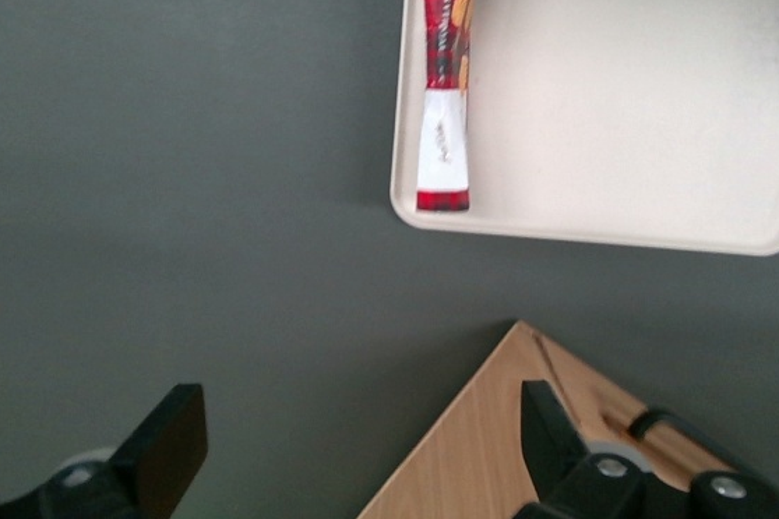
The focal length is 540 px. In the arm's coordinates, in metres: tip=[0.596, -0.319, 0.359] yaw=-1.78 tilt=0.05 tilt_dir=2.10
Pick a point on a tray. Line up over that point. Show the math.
Tray: pixel (633, 81)
Where the gripper would land: (399, 194)
Error right in the image ≈ 0.208 m
Error up in the image ≈ 0.099 m
Image right, in the arm's axes = (cos(yaw), sin(yaw)) = (cos(-1.78), sin(-1.78)) = (-0.208, -0.978)
Image up, in the arm's axes = (-sin(yaw), cos(yaw)) = (0.978, -0.208)
Move = error right × image right + error up × image up = 0.208 × (-0.208, -0.978) + 0.099 × (0.978, -0.208) = (0.054, -0.224) m
Target = tip + move = (0.596, -0.319) + (0.054, -0.224) = (0.650, -0.543) m
Distance to move = √(0.054² + (-0.224)²) = 0.230 m
Lined up before the move (within 0.02 m)? 0.230 ≥ 0.02, so no
